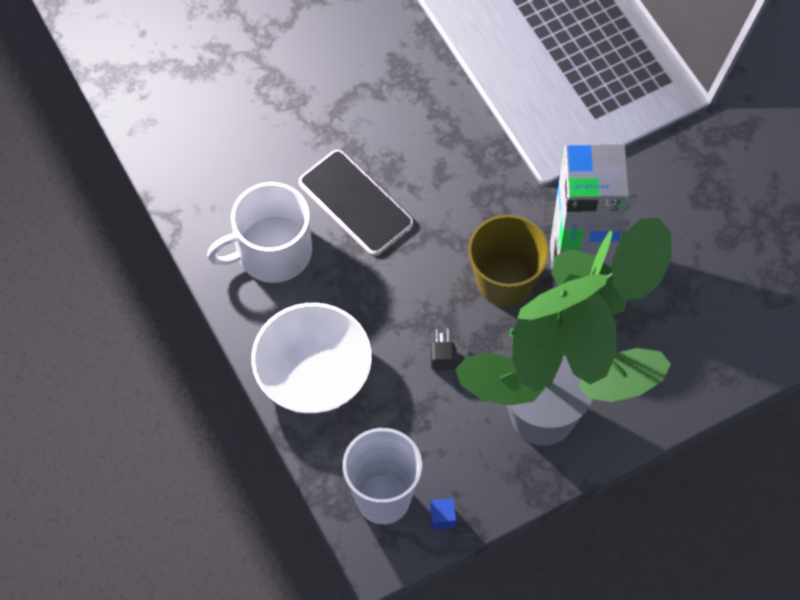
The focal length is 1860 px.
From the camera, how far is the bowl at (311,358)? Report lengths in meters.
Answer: 2.15 m from the camera.
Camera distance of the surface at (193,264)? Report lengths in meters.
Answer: I'd say 2.21 m.
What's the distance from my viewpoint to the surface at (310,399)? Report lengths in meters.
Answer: About 2.13 m.
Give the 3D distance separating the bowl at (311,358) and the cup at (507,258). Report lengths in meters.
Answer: 0.26 m
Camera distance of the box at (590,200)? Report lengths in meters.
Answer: About 1.99 m.
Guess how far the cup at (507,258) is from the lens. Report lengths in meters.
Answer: Estimated at 2.21 m.
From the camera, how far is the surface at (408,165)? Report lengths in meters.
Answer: Approximately 2.27 m.
